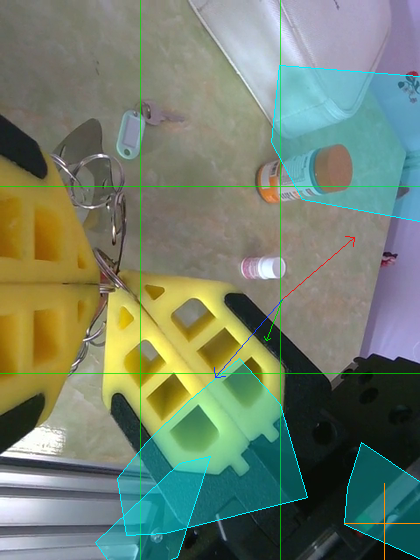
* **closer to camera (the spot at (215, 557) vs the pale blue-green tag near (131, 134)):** spot at (215, 557)
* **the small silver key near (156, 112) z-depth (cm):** 35
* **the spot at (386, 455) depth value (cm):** 8
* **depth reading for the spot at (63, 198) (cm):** 7
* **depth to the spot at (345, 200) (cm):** 60
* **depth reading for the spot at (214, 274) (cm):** 41
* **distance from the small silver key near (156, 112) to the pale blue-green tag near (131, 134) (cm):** 4
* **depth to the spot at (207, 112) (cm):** 40
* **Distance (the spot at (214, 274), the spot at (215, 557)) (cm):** 32
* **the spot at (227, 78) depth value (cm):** 41
